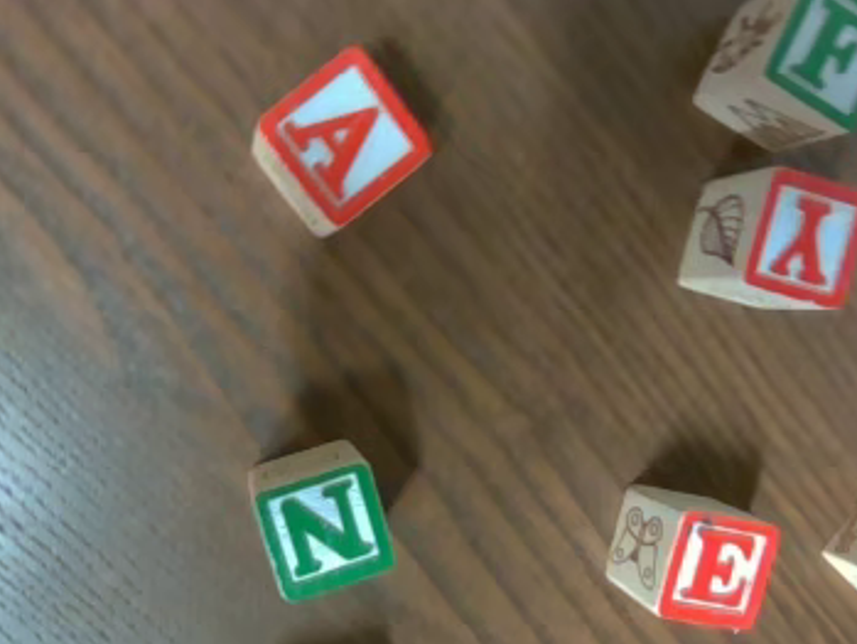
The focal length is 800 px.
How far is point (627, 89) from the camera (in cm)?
21.7
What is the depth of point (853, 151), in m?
0.230
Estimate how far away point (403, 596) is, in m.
0.233
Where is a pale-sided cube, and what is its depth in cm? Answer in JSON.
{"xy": [772, 251], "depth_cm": 20.0}
